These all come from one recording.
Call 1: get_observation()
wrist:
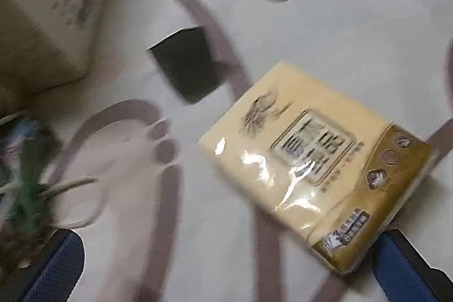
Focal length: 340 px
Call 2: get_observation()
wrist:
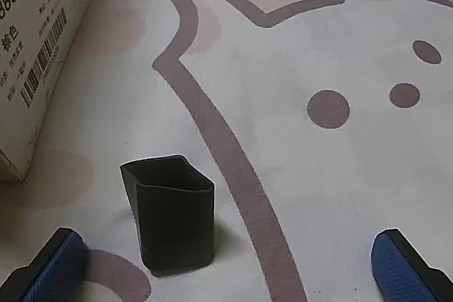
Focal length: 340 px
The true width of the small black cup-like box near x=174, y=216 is 0.024 m.
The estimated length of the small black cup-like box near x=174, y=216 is 0.038 m.
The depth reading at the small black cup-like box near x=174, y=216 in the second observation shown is 0.097 m.
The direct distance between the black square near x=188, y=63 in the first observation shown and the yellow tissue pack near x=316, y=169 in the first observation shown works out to 0.087 m.
